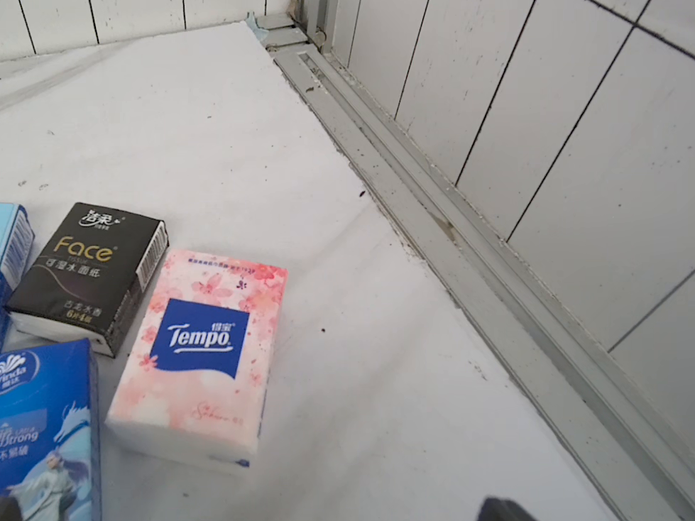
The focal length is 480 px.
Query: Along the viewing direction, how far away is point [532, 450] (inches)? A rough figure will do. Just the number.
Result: 8
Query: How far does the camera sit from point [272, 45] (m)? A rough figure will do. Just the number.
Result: 0.39
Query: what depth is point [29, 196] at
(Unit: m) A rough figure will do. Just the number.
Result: 0.23
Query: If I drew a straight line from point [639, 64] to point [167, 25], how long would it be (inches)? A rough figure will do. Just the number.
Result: 13
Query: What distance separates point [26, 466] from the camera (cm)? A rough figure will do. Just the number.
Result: 13
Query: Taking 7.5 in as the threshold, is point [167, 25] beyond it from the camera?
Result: Yep
